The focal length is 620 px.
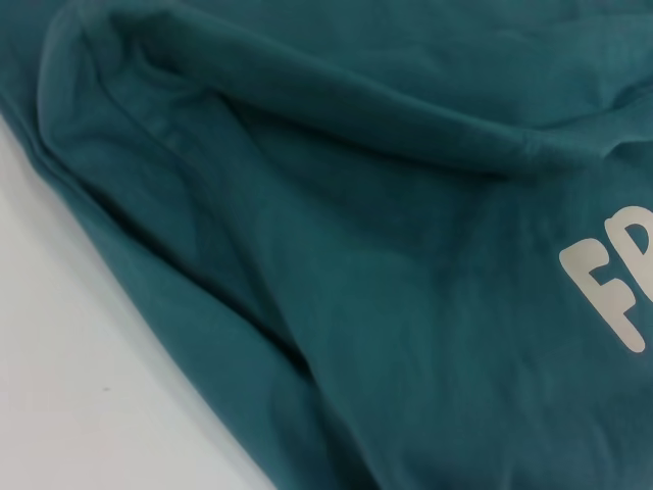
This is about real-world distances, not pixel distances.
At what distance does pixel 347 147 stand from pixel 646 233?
0.14 metres

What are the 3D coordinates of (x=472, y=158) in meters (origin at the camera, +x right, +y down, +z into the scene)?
(0.065, -0.038, 0.265)

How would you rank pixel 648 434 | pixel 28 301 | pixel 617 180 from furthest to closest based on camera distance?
pixel 617 180 > pixel 648 434 > pixel 28 301

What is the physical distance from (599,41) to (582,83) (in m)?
0.04

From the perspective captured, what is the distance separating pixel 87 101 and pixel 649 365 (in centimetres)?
23.3

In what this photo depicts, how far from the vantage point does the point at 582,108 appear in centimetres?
30.3

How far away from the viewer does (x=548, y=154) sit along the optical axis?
27.4cm

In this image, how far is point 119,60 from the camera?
228 millimetres

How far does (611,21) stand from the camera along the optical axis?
34.2cm

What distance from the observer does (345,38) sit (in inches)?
11.04

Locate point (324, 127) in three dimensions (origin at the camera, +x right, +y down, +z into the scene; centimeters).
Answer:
(0.2, -4.9, 25.2)

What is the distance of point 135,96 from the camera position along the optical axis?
22.7cm

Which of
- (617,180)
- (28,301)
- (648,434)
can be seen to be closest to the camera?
(28,301)

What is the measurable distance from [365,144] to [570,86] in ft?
0.40

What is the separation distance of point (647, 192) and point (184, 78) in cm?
21.3

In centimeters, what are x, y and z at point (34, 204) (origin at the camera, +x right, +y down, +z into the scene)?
(-9.4, -1.5, 20.7)

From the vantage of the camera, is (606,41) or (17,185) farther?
(606,41)

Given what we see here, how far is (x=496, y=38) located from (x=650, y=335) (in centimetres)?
15.6

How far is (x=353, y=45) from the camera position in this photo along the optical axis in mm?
280

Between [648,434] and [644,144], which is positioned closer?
[648,434]

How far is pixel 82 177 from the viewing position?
8.34 inches

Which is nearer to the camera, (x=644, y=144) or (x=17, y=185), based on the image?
(x=17, y=185)

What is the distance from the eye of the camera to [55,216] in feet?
0.68
